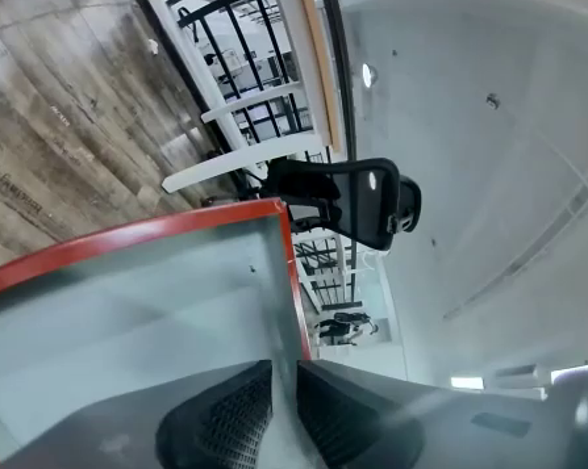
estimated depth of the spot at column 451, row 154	316 centimetres.
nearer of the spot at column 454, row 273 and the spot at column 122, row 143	The spot at column 122, row 143.
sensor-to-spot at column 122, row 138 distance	60 centimetres.
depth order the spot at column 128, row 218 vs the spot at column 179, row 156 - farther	The spot at column 179, row 156.
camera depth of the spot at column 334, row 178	93 centimetres.
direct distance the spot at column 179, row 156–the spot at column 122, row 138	35 centimetres.
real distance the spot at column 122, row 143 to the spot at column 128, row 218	30 centimetres.
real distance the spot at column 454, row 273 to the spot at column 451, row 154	254 centimetres.
